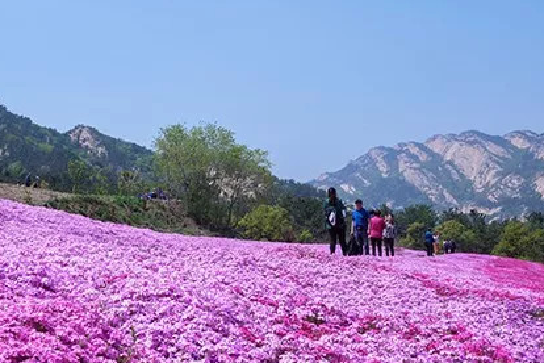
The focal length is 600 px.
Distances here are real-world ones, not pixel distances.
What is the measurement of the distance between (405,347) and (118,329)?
16.6ft

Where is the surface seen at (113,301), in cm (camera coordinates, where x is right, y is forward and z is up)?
(-257, 956, -195)

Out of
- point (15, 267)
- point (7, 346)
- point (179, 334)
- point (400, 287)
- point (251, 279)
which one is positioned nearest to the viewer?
point (7, 346)

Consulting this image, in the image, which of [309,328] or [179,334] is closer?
[179,334]

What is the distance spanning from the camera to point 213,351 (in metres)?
8.22

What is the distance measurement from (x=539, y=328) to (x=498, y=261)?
1153 inches

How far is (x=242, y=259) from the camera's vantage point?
19.3 meters

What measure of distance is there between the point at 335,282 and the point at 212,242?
12.7m

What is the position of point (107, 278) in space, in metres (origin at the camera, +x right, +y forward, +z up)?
(-3.08, 11.03, -1.81)

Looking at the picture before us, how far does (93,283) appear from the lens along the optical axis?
10.6 metres

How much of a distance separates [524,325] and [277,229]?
56422mm

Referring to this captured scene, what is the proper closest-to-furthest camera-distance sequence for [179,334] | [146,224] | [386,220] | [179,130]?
[179,334]
[386,220]
[146,224]
[179,130]

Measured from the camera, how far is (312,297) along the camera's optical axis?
1396cm

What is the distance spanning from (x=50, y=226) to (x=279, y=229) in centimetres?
5127

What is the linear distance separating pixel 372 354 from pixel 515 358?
2895mm

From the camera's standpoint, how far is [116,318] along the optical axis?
350 inches

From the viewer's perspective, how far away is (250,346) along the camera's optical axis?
349 inches

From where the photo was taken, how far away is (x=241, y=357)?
8.28 meters

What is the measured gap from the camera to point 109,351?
25.6 ft

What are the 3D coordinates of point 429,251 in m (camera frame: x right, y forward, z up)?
(10.48, 41.64, -4.76)

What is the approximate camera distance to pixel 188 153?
236 ft

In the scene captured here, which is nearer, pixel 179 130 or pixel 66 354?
pixel 66 354

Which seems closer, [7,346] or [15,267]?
[7,346]
